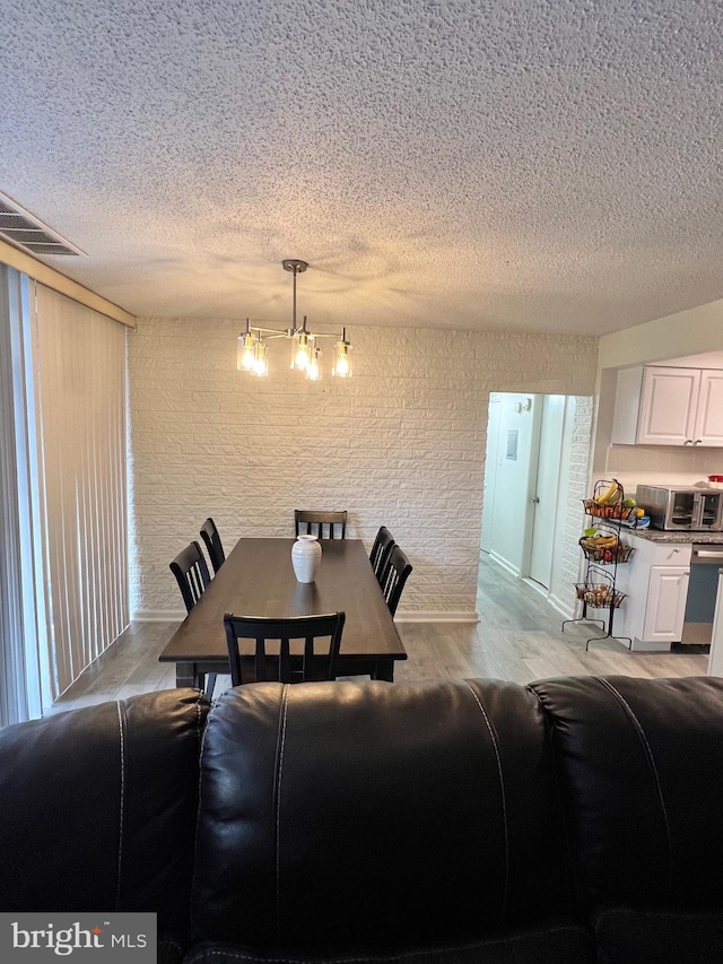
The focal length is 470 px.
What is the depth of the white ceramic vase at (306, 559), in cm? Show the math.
Opposite edges: (306, 535), (306, 584)
Real size ≈ 25.6 cm
Apparent size = 584 − 535 = 49 px
Depth = focal length × real size / apparent size = 470 × 25.6 / 49 = 245.6 cm
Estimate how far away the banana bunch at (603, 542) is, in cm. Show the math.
Opposite edges: (586, 541), (618, 540)
Real size ≈ 23.7 cm
Apparent size = √((618 − 586)² + (541 − 540)²) = 32 px
Depth = focal length × real size / apparent size = 470 × 23.7 / 32 = 348.1 cm
